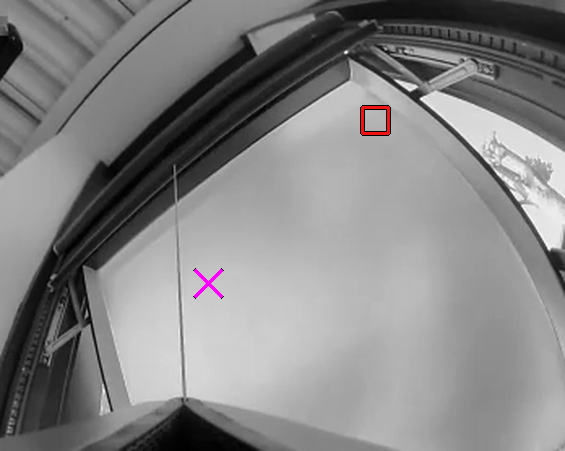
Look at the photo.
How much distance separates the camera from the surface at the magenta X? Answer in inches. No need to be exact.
Approx. 17 in.

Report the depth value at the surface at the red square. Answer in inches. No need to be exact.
Approx. 19 in.

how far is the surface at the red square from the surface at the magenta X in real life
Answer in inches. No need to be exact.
Approx. 17 in.

